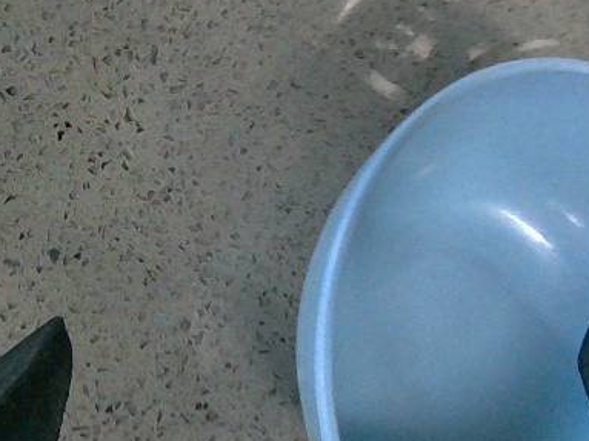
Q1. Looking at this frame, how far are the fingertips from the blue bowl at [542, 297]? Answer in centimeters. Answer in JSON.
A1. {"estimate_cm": 10.9}

